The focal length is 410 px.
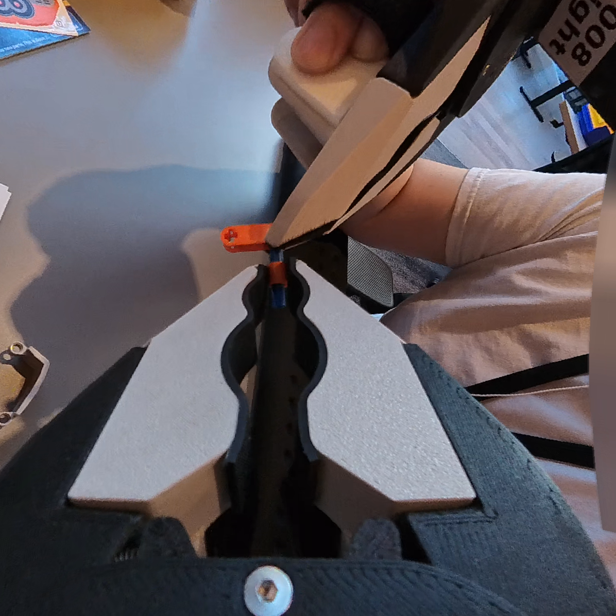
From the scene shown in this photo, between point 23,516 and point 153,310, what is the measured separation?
0.878 ft

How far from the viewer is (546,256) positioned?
15.44 inches

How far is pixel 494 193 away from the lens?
40.7cm

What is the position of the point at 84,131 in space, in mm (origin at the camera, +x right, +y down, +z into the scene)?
(-176, -139, 311)

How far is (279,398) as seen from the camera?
13.97 inches

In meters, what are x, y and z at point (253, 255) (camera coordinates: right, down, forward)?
(-0.055, -0.052, 0.404)

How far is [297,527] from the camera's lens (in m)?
0.332

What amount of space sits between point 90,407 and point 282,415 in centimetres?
28.4

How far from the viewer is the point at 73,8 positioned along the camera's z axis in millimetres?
331

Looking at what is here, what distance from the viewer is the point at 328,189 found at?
140mm

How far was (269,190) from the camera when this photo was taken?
0.444 metres

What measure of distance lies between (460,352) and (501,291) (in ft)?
0.227

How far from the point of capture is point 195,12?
0.434 metres

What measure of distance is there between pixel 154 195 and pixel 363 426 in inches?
12.66

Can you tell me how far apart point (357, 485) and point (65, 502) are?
0.046 m

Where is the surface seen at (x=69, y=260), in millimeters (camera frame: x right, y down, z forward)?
(-168, -34, 279)

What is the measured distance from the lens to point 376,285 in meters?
0.723
